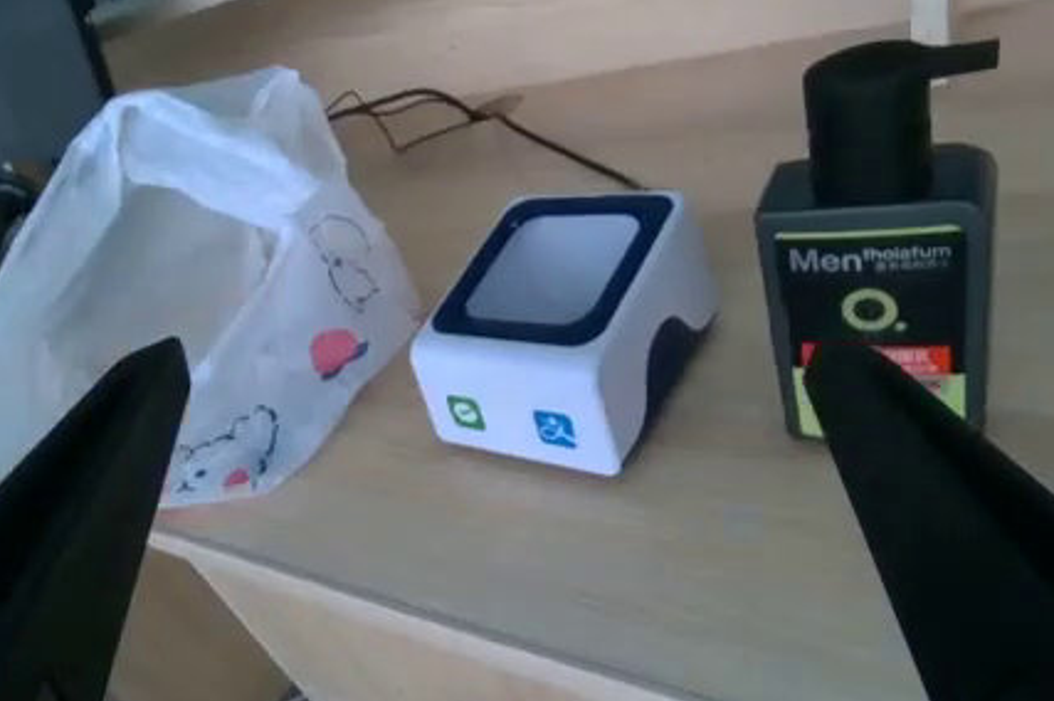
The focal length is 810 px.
To keep the dark pump bottle @ (877, 211) in view, which half of the photo should you cover, the left or right?
=> left
Is the dark pump bottle @ (877, 211) more or less of a hazard to an arm working on the right side of the view than to one on the left?
=> more
